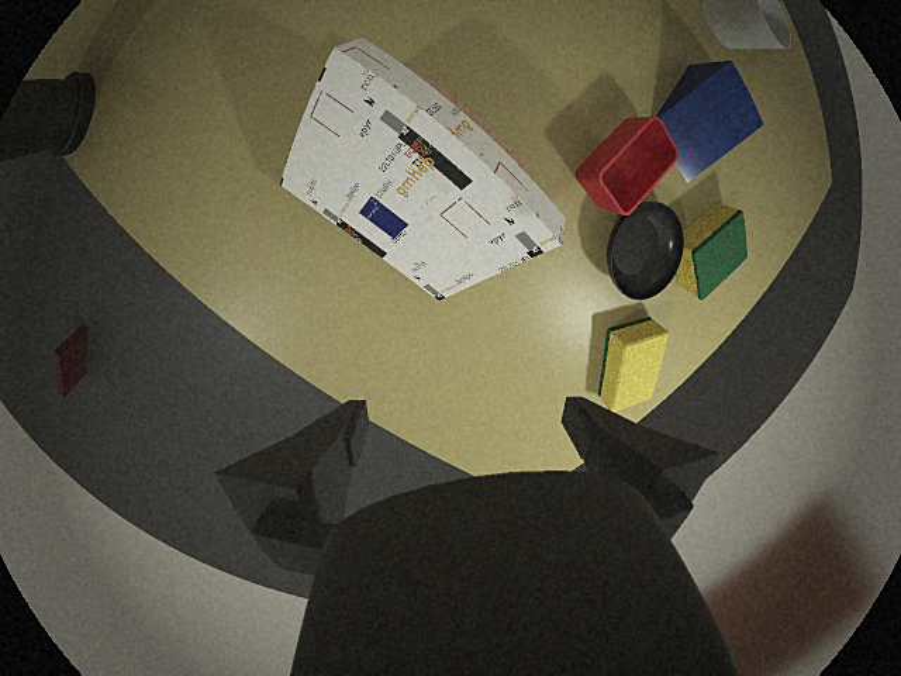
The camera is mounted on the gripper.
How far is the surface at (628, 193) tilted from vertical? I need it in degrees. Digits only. 1
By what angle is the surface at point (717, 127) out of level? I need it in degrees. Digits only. 28
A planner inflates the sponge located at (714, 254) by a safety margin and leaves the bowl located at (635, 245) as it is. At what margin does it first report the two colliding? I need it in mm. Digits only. 5
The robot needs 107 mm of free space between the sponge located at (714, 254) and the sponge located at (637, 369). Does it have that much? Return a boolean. false
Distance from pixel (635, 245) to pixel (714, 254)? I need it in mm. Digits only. 94
